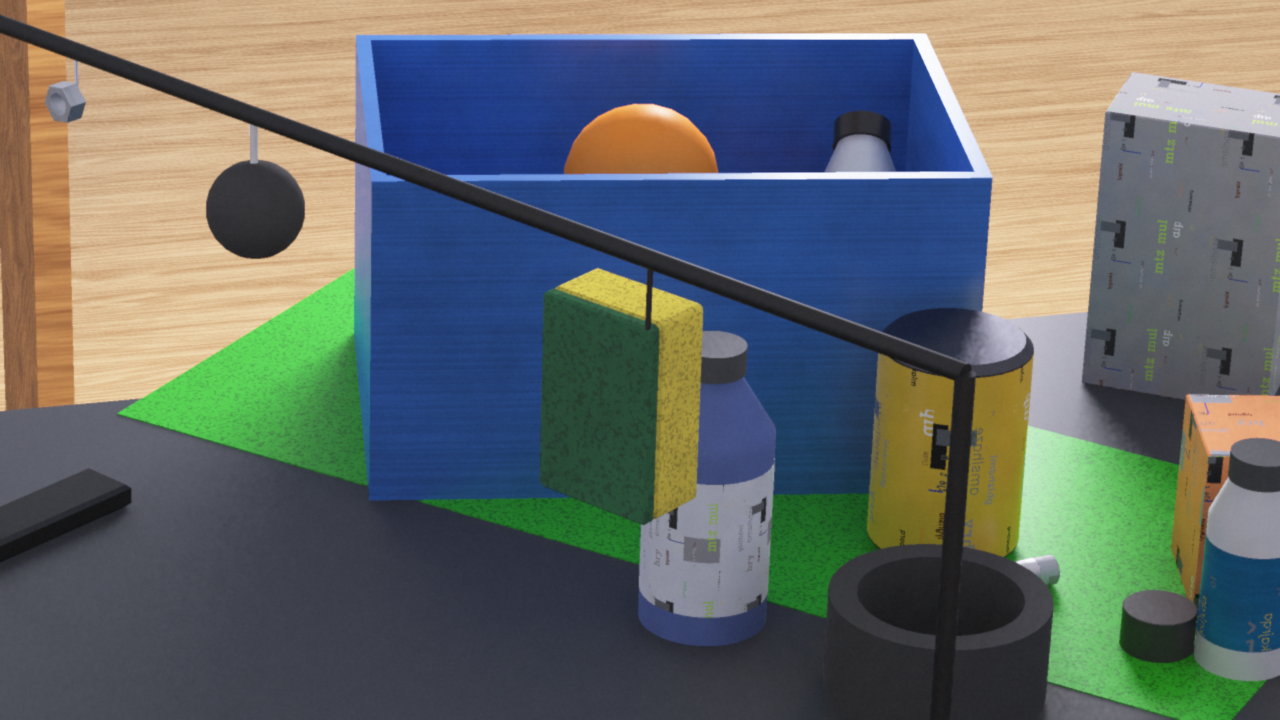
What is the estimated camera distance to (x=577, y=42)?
84.70 inches

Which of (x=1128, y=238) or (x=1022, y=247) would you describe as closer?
(x=1128, y=238)

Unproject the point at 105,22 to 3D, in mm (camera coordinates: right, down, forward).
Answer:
(-632, -399, 4882)

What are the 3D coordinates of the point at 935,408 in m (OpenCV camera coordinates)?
(0.139, 0.023, 1.948)

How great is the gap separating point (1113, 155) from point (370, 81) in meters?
0.386

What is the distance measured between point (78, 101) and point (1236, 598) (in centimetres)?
56.9

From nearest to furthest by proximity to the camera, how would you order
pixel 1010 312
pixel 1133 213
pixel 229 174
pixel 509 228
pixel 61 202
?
pixel 229 174
pixel 509 228
pixel 1133 213
pixel 61 202
pixel 1010 312

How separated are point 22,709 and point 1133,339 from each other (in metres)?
0.652

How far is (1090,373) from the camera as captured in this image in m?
2.187

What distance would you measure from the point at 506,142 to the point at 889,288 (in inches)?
10.21

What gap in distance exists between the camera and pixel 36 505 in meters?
1.994

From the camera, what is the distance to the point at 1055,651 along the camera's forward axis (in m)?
1.919

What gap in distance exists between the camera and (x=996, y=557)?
189.9 centimetres

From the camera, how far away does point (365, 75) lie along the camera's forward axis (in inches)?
82.39

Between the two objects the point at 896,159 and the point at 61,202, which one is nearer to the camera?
the point at 896,159

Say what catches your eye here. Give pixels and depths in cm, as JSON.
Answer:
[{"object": "can", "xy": [926, 429], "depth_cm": 195.5}]

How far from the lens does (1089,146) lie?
4.629 meters

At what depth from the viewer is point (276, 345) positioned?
2198 millimetres
